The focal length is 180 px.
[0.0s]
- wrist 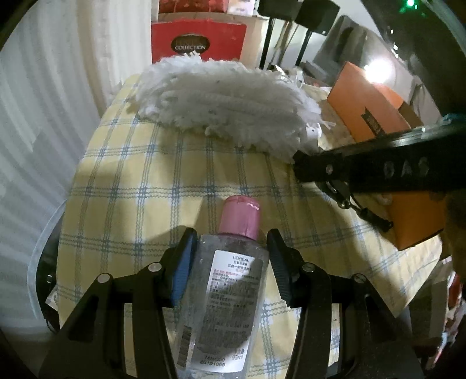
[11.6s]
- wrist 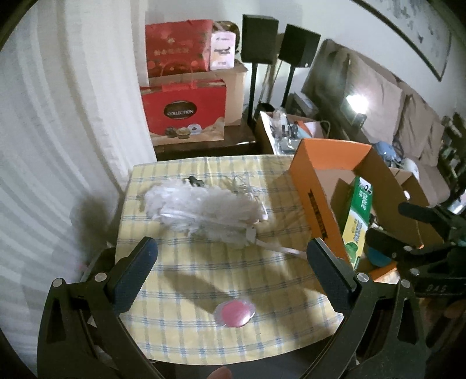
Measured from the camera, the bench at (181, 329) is 20.4 cm away.
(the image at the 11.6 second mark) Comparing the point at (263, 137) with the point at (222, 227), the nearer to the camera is the point at (222, 227).
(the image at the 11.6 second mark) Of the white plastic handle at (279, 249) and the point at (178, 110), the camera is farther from the point at (178, 110).
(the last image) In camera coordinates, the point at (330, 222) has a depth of 24.4 cm.
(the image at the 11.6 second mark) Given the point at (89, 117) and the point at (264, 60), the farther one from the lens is the point at (264, 60).
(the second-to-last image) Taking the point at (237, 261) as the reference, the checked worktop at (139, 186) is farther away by 4.3 cm.
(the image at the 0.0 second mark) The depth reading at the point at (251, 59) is 55.6 cm.
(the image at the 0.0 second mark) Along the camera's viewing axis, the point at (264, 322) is 9.9 cm out.
